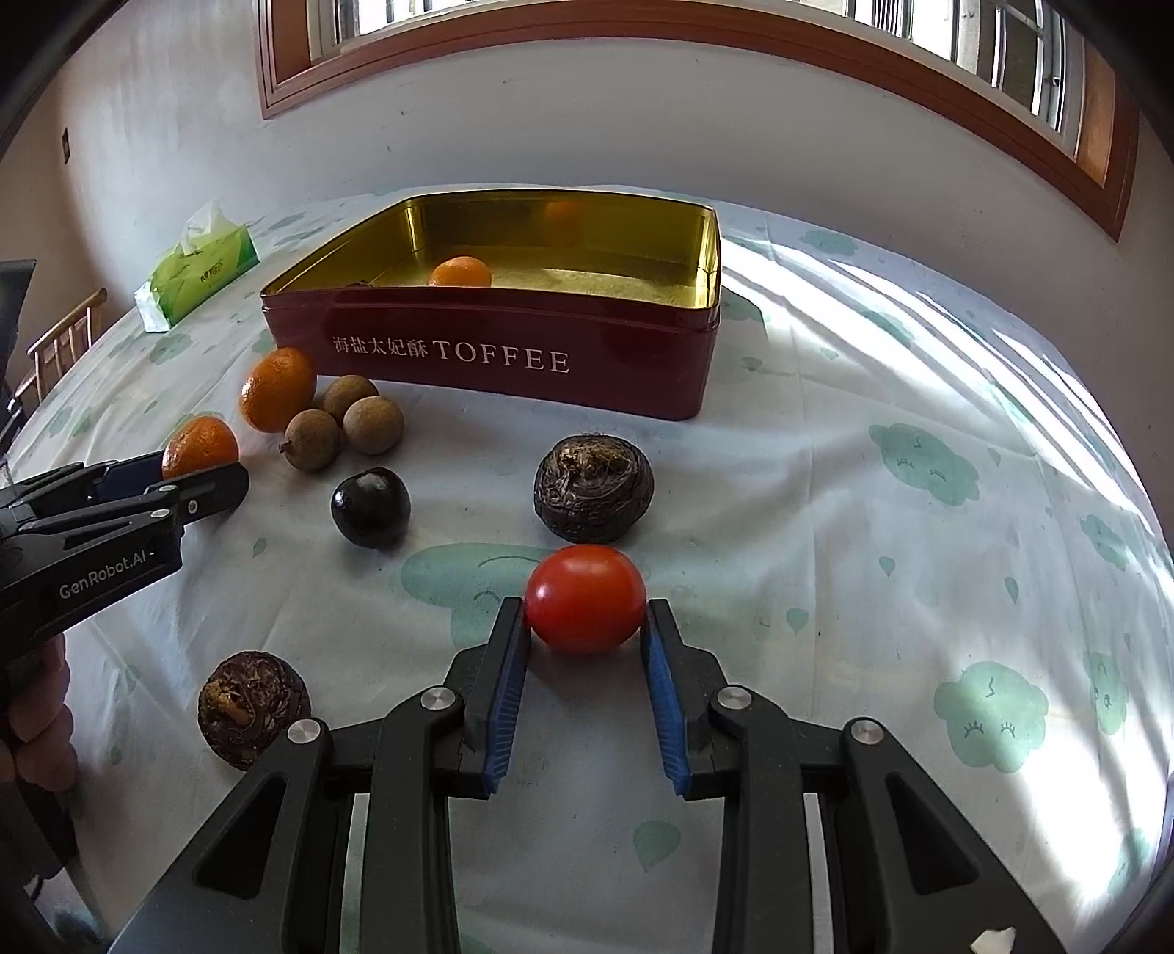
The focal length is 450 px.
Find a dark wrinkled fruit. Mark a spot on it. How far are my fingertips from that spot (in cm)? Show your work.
Where the fingertips would meet: at (588, 621), depth ≈ 12.9 cm
Dark wrinkled fruit: at (593, 485), depth ≈ 13.4 cm
Ahead = object depth - fingertip depth = 13.4 - 12.9 = 0.5 cm
Right of the fingertips ≈ 0.1 cm
Down from the fingertips ≈ -4.0 cm
Distance = sqrt(ahead^2 + right^2 + down^2) = sqrt(0.5^2 + 0.1^2 + (-4.0)^2) = 4.0 cm
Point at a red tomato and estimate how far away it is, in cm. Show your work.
Position in the image: (585, 594)
Opposite edges: (524, 599), (646, 599)
Size in the image = 646 - 524 = 122 px
True size ≈ 3.0 cm
Distance = focal length * true size / size in the image = 450 * 3.0 / 122 = 11.1 cm
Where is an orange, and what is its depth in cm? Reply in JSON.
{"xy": [279, 389], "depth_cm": 16.1}
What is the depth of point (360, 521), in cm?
13.2
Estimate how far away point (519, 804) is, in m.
0.10
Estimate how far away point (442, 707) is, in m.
0.07
